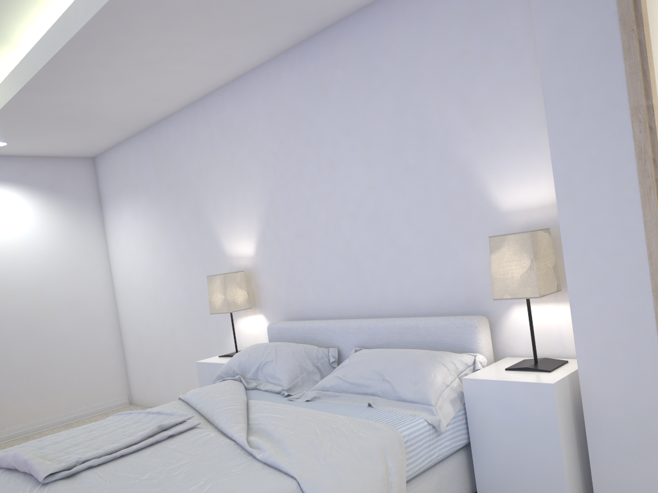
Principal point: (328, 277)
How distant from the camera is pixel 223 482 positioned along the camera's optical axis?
184 centimetres

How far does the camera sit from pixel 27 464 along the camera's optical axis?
2165mm

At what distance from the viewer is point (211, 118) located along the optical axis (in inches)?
164

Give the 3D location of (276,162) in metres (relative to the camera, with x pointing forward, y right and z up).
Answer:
(3.73, -0.34, 0.75)

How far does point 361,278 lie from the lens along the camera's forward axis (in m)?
3.33

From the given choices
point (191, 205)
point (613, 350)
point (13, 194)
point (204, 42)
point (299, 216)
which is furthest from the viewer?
point (13, 194)

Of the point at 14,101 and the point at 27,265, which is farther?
the point at 27,265

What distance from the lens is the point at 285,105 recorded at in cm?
360

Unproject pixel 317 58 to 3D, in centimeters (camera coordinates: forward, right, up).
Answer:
(335, -7, 129)

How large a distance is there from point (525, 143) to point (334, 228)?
1.27 m

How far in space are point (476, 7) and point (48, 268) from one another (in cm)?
440

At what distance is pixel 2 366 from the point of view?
4967 mm

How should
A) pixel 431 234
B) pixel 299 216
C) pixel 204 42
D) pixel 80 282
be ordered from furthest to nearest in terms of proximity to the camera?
pixel 80 282
pixel 299 216
pixel 204 42
pixel 431 234

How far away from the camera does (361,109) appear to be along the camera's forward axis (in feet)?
10.4

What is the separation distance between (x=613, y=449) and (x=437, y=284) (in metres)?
1.14

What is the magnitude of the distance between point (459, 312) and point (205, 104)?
252cm

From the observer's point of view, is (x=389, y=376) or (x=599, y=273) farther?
(x=389, y=376)

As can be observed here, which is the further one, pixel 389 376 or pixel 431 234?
pixel 431 234

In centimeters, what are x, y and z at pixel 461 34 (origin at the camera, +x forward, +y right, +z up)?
(269, 62, 115)

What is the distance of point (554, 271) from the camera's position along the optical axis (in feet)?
7.88

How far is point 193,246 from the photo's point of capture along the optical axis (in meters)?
4.57

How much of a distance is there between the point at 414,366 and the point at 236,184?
2.13 m

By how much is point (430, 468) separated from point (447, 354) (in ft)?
1.72
